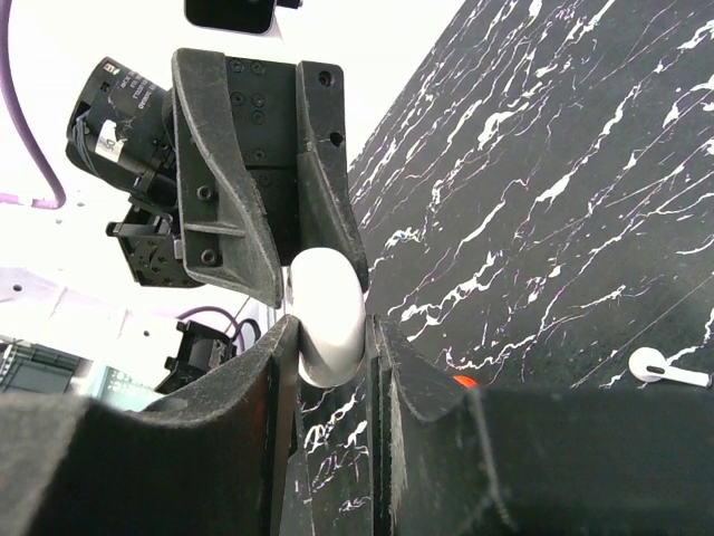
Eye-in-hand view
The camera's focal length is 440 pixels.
From where this photo was taken, how far away is the point at (590, 175)?
A: 300 mm
B: 642 mm
Answer:
A: 300 mm
From where this photo was taken, how far away is the point at (604, 145)?
A: 211 mm
B: 300 mm
C: 148 mm
Answer:
B: 300 mm
From where this photo was taken, how far away is the point at (510, 403)?
A: 34 mm
B: 17 mm
C: 69 mm
D: 8 mm
Answer:
A: 34 mm
From where this photo was taken, how far away is the point at (420, 38)?
A: 625 mm
B: 369 mm
Answer:
A: 625 mm
From where this photo was taken, how far away is the point at (275, 137)?
A: 413 mm
B: 213 mm
C: 110 mm
D: 801 mm
Answer:
B: 213 mm
From where this photo was taken, how far away is the point at (143, 85)?
A: 86 mm
B: 148 mm
C: 432 mm
D: 253 mm
Answer:
D: 253 mm
